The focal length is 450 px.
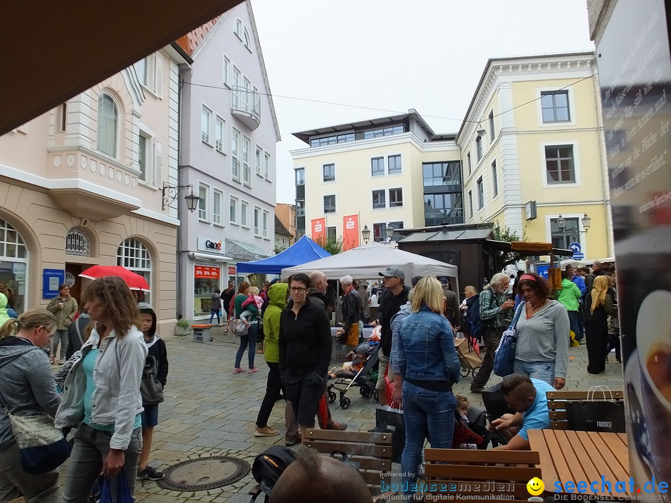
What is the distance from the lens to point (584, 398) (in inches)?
149

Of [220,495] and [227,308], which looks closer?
[220,495]

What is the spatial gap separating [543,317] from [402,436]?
1765mm

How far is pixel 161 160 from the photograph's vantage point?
17.1 metres

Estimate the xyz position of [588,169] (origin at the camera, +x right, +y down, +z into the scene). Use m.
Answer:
(14.25, -4.60, 25.52)

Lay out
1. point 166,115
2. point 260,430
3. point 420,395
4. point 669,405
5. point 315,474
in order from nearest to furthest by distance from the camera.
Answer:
1. point 315,474
2. point 669,405
3. point 420,395
4. point 260,430
5. point 166,115

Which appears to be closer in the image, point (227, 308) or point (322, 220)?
point (227, 308)

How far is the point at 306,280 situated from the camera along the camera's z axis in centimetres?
479

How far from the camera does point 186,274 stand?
18609 mm

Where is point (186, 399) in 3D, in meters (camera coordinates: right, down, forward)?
(-2.43, 2.41, 7.38)

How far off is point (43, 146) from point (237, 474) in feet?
36.0

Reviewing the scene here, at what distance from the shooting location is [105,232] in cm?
1385

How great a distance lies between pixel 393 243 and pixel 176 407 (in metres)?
37.3

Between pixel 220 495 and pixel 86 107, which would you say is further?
pixel 86 107

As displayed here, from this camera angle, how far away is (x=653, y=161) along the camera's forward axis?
1.46 meters

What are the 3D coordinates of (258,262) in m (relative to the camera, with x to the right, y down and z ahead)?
(-2.38, 0.33, 13.95)

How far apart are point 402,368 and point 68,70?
311 centimetres

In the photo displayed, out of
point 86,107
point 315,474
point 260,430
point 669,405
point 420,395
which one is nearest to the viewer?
point 315,474

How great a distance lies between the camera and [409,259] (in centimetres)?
1009

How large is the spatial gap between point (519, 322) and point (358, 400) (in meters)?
3.46

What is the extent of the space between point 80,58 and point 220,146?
68.0 ft

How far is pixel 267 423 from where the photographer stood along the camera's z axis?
6.00 metres

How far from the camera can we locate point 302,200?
174 feet
